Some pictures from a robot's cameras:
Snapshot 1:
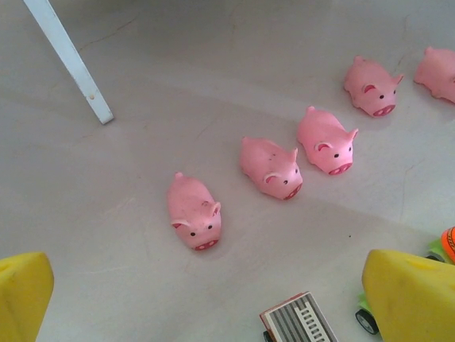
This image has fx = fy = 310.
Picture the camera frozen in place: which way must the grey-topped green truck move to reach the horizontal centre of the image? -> left
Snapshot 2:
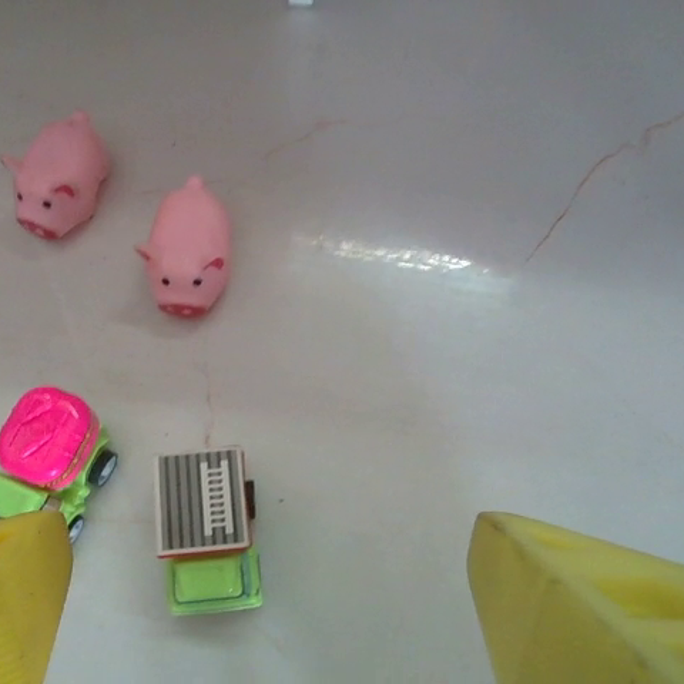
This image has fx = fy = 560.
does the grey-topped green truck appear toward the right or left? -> left
